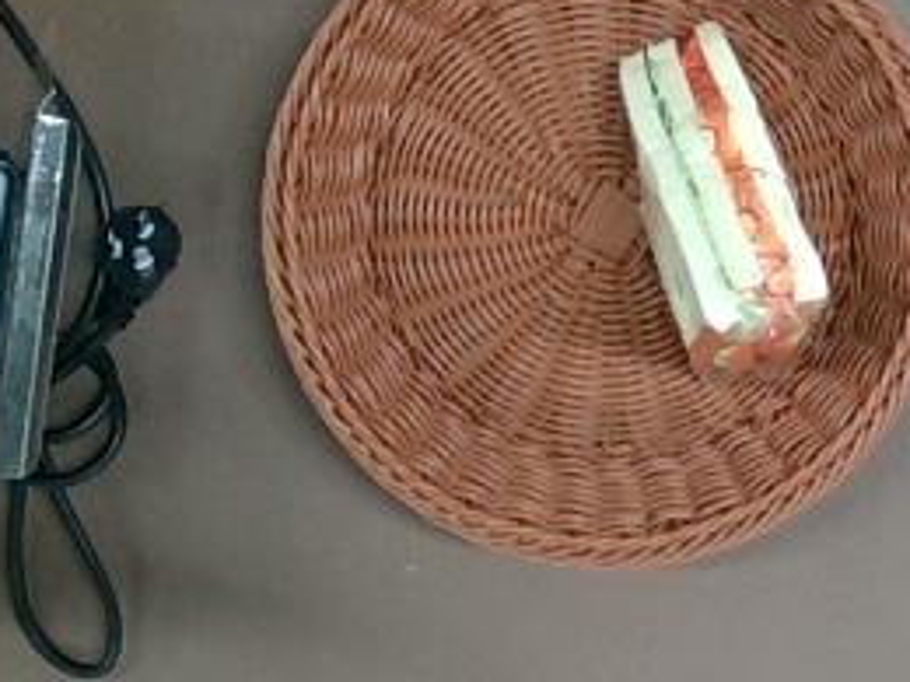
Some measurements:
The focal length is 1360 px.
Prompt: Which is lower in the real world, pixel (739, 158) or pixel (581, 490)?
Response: Pixel (581, 490)

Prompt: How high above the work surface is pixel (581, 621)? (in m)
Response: Roughly 0.000 metres

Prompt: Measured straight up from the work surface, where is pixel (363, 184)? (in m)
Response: Roughly 0.023 metres

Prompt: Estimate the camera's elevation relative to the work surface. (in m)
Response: Roughly 0.631 metres

